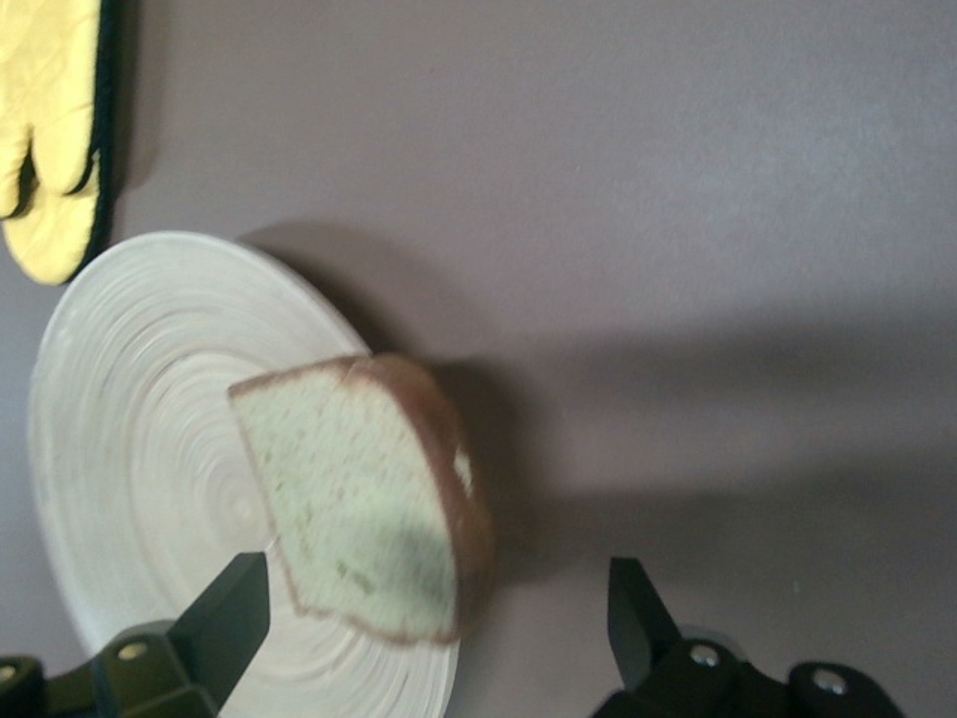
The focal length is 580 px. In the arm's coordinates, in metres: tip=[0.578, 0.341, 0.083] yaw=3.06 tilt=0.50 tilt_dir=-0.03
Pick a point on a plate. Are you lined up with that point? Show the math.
Plate: at (147, 494)
Spot straight below the gripper: (552, 479)
Error right in the image ≈ -0.261 m
Error up in the image ≈ -0.046 m
Image right, in the arm's axes = (cos(yaw), sin(yaw)) = (cos(3.06), sin(3.06)) = (-0.997, 0.082)
Image up, in the arm's axes = (-sin(yaw), cos(yaw)) = (-0.082, -0.997)
Move = error right × image right + error up × image up = -0.261 × (-0.997, 0.082) + (-0.046) × (-0.082, -0.997) = (0.264, 0.024) m
Target = tip + move = (0.578, 0.341) + (0.264, 0.024) = (0.842, 0.365) m
Distance to move = √(0.264² + 0.024²) = 0.265 m
Lined up (within 0.02 m)? 0.265 ≥ 0.02, so no
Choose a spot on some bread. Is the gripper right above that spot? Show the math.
Bread: at (356, 448)
Spot straight below the gripper: (552, 479)
Error right in the image ≈ -0.058 m
Error up in the image ≈ 0.019 m
Image right, in the arm's axes = (cos(yaw), sin(yaw)) = (cos(3.06), sin(3.06)) = (-0.997, 0.082)
Image up, in the arm's axes = (-sin(yaw), cos(yaw)) = (-0.082, -0.997)
Move = error right × image right + error up × image up = -0.058 × (-0.997, 0.082) + 0.019 × (-0.082, -0.997) = (0.056, -0.024) m
Target = tip + move = (0.578, 0.341) + (0.056, -0.024) = (0.634, 0.317) m
Distance to move = √(0.056² + (-0.024)²) = 0.061 m
Lined up (within 0.02 m)? 0.061 ≥ 0.02, so no
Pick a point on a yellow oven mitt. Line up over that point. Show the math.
Yellow oven mitt: at (54, 41)
Spot straight below the gripper: (552, 479)
Error right in the image ≈ -0.276 m
Error up in the image ≈ 0.213 m
Image right, in the arm's axes = (cos(yaw), sin(yaw)) = (cos(3.06), sin(3.06)) = (-0.997, 0.082)
Image up, in the arm's axes = (-sin(yaw), cos(yaw)) = (-0.082, -0.997)
Move = error right × image right + error up × image up = -0.276 × (-0.997, 0.082) + 0.213 × (-0.082, -0.997) = (0.258, -0.235) m
Target = tip + move = (0.578, 0.341) + (0.258, -0.235) = (0.836, 0.106) m
Distance to move = √(0.258² + (-0.235)²) = 0.349 m
Already lined up (within 0.02 m)? 0.349 ≥ 0.02, so no
